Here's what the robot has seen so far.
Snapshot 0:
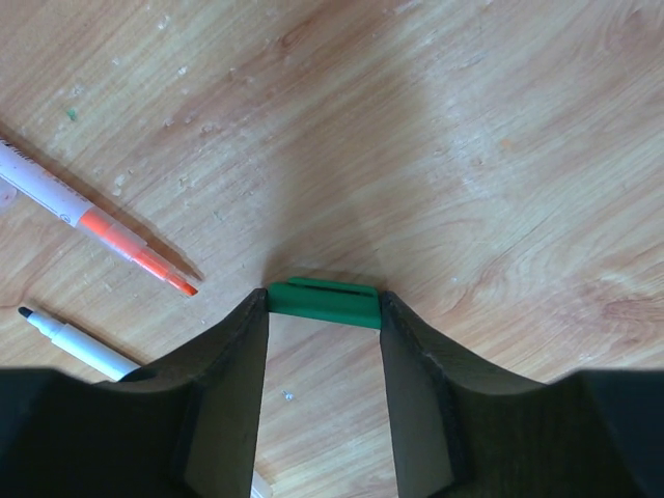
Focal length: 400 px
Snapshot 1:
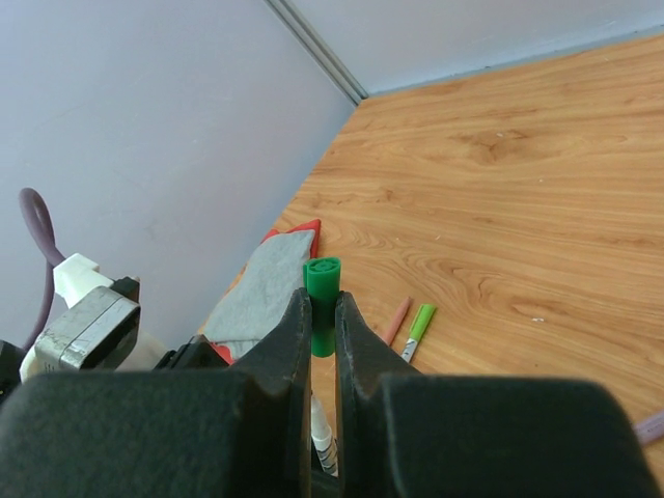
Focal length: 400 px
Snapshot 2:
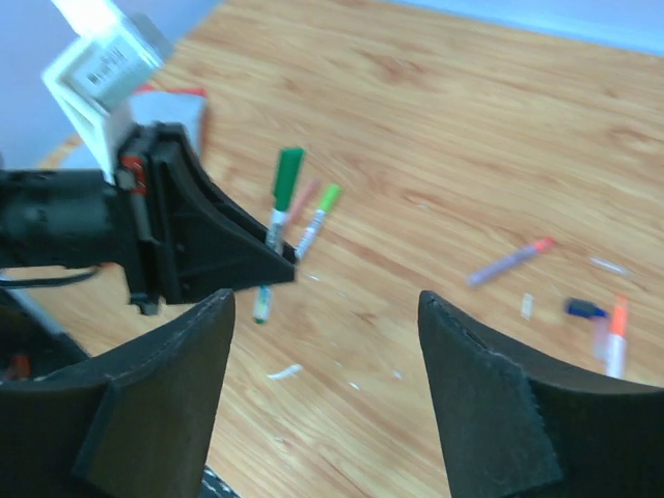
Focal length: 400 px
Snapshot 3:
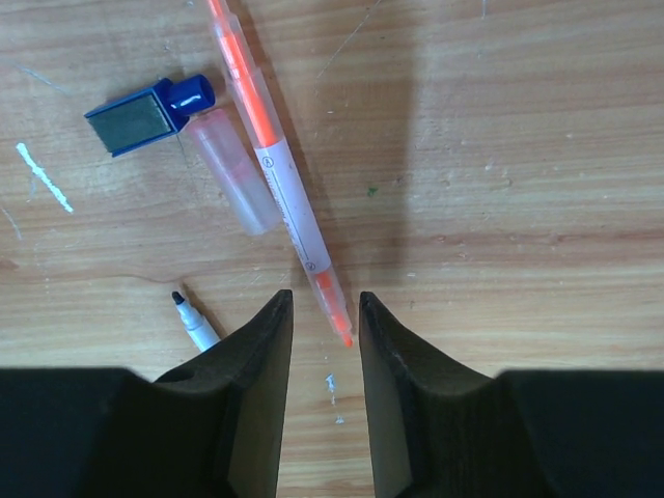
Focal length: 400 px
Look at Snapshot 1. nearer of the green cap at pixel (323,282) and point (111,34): The green cap at pixel (323,282)
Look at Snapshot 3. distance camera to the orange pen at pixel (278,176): 121 mm
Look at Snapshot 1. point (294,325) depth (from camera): 107 mm
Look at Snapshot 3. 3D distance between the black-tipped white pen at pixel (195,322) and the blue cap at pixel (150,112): 85 mm
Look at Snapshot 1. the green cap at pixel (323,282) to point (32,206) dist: 209 mm
